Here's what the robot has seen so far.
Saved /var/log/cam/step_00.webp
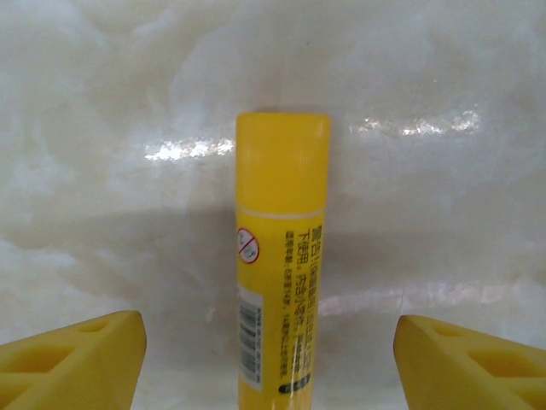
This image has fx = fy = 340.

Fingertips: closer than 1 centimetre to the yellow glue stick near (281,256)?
no

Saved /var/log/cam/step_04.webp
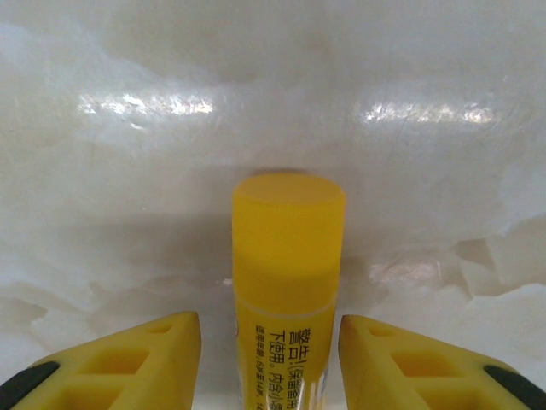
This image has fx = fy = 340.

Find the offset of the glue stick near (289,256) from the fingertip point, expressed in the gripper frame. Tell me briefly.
That's 0.4 centimetres to the right, 3.3 centimetres up and 1.2 centimetres back.

